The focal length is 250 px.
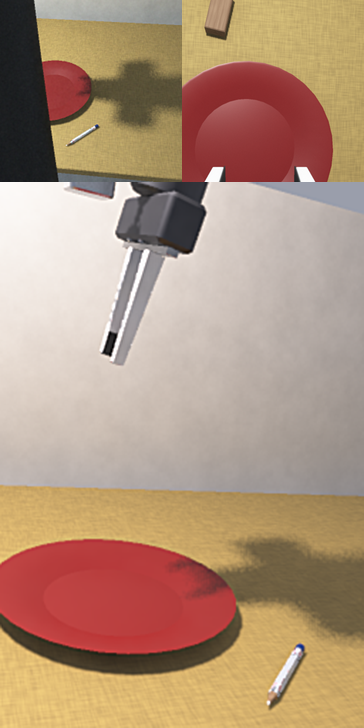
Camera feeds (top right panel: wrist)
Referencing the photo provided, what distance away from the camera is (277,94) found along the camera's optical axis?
1.249ft

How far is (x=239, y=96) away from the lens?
1.229ft

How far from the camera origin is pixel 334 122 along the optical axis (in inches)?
16.03

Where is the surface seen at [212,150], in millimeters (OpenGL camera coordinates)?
(-89, -87, -366)

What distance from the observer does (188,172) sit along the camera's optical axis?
1.165ft

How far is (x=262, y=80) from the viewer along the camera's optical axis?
14.70 inches

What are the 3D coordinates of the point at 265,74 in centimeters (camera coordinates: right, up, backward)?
(-1.2, 2.5, -37.1)

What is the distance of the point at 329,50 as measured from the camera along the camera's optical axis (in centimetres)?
40.9

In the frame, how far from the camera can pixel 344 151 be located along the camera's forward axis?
0.409 meters

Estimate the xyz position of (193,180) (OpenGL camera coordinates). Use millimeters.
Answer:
(-114, -128, -357)

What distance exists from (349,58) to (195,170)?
11.48 inches

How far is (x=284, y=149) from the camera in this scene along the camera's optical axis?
0.387 m

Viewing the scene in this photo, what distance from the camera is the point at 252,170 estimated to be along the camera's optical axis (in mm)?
377
